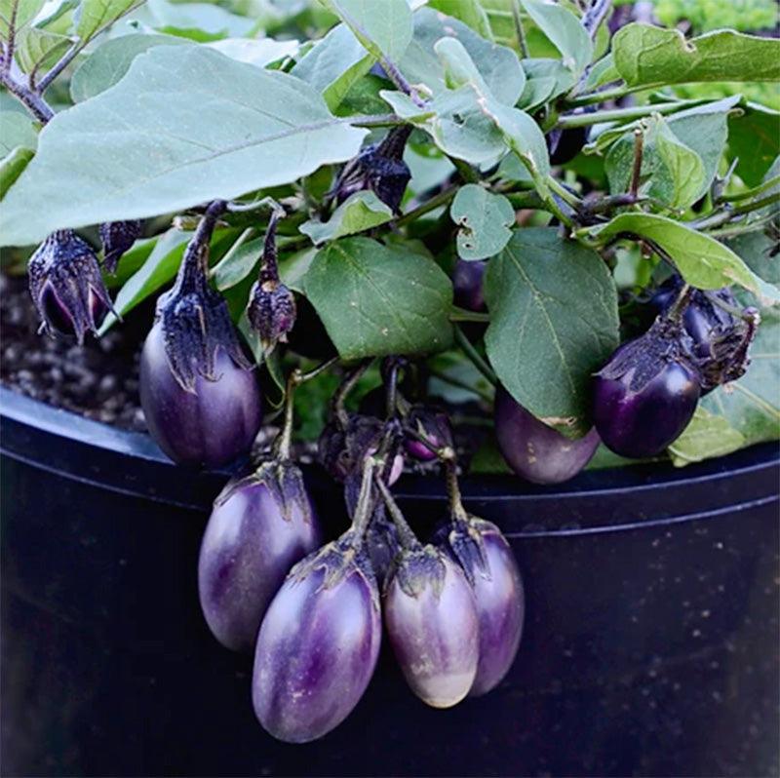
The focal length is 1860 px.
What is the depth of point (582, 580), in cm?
74.6
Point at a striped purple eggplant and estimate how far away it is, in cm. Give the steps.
Position in the image: (318, 643)
Edges: (287, 741), (353, 532)
Apparent span = √((353 - 287)² + (741 - 532)²) = 219 px
Physical span ≈ 7.4 cm
Distance = focal length · physical span / apparent span = 1860 · 7.4 / 219 = 62.8 cm
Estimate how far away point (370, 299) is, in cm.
65.3
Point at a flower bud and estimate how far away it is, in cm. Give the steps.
Position in the image: (271, 297)
Edges: (270, 350), (274, 213)
Apparent span = √((274 - 270)² + (350 - 213)²) = 137 px
Physical span ≈ 4.5 cm
Distance = focal length · physical span / apparent span = 1860 · 4.5 / 137 = 61.1 cm
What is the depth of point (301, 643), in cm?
62.2
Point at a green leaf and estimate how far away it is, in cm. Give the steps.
Position in the image: (551, 323)
Edges: (541, 227), (565, 430)
Apparent span = √((565 - 541)² + (430 - 227)²) = 204 px
Physical span ≈ 7.3 cm
Distance = focal length · physical span / apparent span = 1860 · 7.3 / 204 = 66.6 cm
